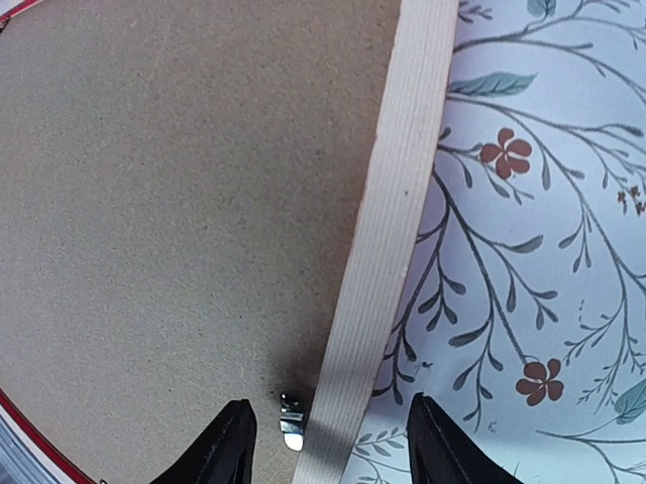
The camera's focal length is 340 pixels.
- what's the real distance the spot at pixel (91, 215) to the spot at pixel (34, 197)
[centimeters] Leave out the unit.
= 6.5
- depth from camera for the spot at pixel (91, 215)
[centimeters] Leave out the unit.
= 13.7
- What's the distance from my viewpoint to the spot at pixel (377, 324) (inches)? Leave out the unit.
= 3.7
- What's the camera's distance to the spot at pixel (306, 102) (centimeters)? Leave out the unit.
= 10.6
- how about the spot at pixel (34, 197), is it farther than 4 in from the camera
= yes
